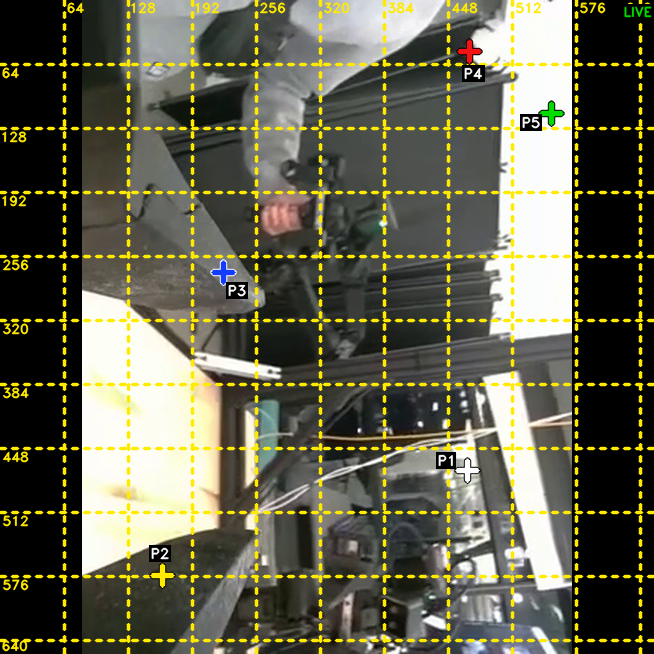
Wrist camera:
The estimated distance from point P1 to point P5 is 2.32 metres.
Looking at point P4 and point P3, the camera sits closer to point P3.
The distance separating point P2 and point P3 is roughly 0.05 metres.
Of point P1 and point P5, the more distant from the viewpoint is point P1.
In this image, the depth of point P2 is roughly 0.08 metres.
